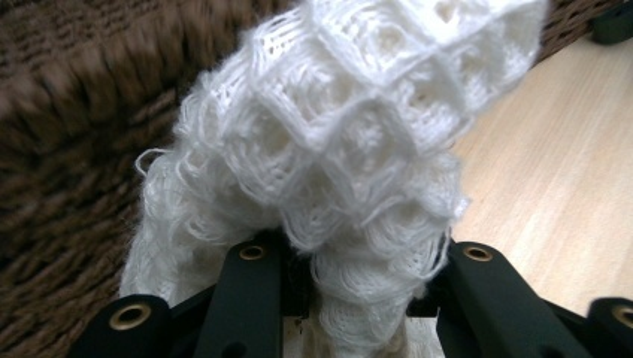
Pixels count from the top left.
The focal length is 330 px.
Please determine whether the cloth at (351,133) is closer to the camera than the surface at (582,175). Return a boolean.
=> True
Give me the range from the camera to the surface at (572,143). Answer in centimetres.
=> 17.4 centimetres
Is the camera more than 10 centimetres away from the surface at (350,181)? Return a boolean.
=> False
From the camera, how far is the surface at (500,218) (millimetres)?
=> 159 millimetres
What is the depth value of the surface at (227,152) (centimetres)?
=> 6.4 centimetres
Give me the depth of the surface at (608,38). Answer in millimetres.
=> 198 millimetres
